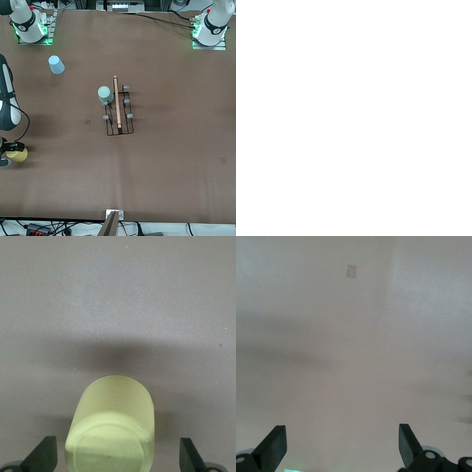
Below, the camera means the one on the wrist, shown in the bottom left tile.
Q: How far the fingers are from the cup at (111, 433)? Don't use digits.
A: Four centimetres
